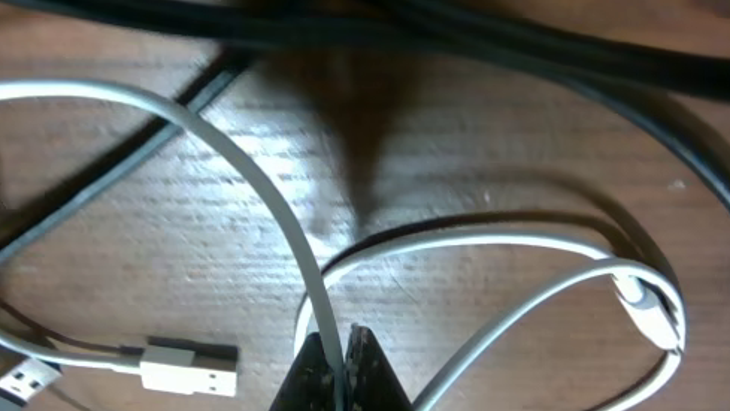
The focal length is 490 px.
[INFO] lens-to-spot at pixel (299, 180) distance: 10.0 centimetres
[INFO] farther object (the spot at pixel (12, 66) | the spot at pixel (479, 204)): the spot at pixel (479, 204)
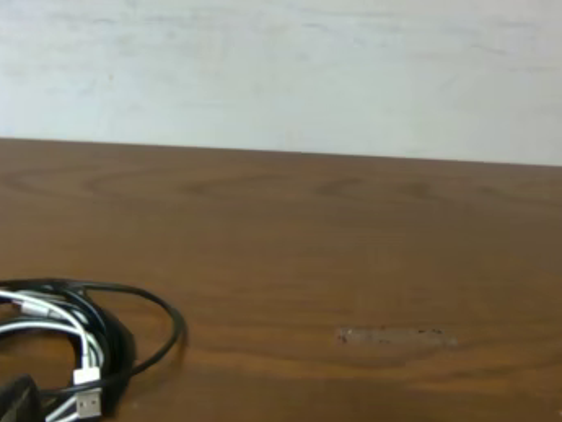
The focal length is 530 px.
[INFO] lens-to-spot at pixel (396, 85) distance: 57.1 centimetres
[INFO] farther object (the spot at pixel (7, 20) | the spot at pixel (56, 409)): the spot at pixel (7, 20)
